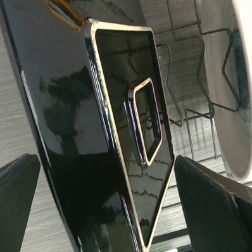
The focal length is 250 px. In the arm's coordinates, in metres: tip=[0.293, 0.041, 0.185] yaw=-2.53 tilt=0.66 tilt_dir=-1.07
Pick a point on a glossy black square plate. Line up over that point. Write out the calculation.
Glossy black square plate: at (99, 115)
Where the gripper would land: (105, 158)
Offset right in the image ≈ -0.005 m
Offset up in the image ≈ 0.030 m
Image right, in the arm's axes = (cos(yaw), sin(yaw)) = (cos(-2.53), sin(-2.53)) = (-0.819, -0.574)
Image up, in the arm's axes = (-sin(yaw), cos(yaw)) = (0.574, -0.819)
Move = offset right × image right + offset up × image up = -0.005 × (-0.819, -0.574) + 0.030 × (0.574, -0.819) = (0.021, -0.022) m
Goal = tip + move = (0.293, 0.041) + (0.021, -0.022) = (0.314, 0.019) m
Distance to move = √(0.021² + (-0.022)²) = 0.030 m
Lined up already (within 0.02 m)? 0.030 ≥ 0.02, so no
